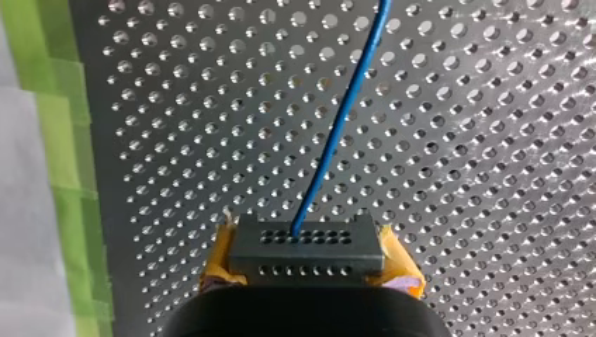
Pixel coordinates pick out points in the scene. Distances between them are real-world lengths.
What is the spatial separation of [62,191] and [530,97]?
364 millimetres

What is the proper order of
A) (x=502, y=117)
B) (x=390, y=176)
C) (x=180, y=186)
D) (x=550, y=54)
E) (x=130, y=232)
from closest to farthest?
(x=550, y=54) < (x=502, y=117) < (x=390, y=176) < (x=180, y=186) < (x=130, y=232)

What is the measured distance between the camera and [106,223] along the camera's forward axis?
0.367m

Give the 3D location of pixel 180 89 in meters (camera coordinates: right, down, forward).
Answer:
(-0.085, -0.065, 0.301)

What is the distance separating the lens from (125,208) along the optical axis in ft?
1.172

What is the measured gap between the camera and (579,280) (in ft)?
1.135

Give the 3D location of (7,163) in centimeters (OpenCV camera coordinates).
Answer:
(-24.2, -1.4, 35.1)

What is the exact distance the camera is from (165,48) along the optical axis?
0.288 metres

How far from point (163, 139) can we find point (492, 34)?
0.781ft

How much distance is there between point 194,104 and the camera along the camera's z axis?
1.002 feet

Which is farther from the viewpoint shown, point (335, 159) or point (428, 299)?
point (428, 299)

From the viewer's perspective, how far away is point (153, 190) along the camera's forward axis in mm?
345

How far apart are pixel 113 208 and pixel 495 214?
0.309 metres

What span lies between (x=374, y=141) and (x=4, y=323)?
44.3cm

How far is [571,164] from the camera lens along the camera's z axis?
0.300 m

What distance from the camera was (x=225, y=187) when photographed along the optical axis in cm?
34.0

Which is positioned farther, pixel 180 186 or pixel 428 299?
pixel 428 299
